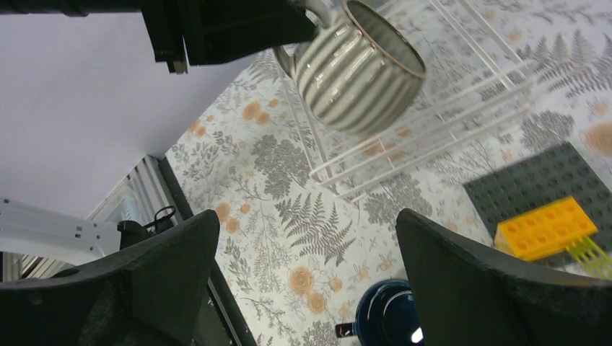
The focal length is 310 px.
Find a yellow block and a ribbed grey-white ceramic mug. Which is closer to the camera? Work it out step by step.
Yellow block: pixel (536, 234), depth ≈ 27.0 cm
Ribbed grey-white ceramic mug: pixel (356, 70), depth ≈ 20.7 cm
Compare the depths: 20.7 < 27.0
Answer: ribbed grey-white ceramic mug
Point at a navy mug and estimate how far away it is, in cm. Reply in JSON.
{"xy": [385, 326], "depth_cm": 38.9}
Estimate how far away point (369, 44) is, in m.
0.20
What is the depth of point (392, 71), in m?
0.21
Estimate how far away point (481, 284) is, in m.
0.07
